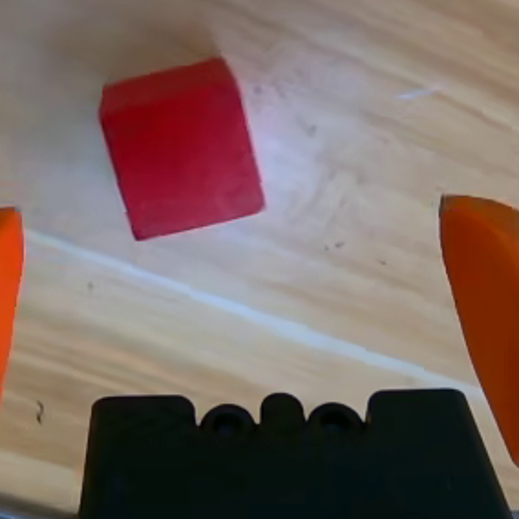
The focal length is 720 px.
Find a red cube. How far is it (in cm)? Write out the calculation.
Position in the image: (172, 123)
Edges: (114, 165), (247, 133)
Span in the image = √((247 − 114)² + (165 − 133)²) = 137 px
Real span ≈ 3.8 cm
Distance = focal length × real span / span in the image = 720 × 3.8 / 137 = 20.0 cm
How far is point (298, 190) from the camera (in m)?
0.252
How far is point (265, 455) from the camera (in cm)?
7.3
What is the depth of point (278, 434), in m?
0.076
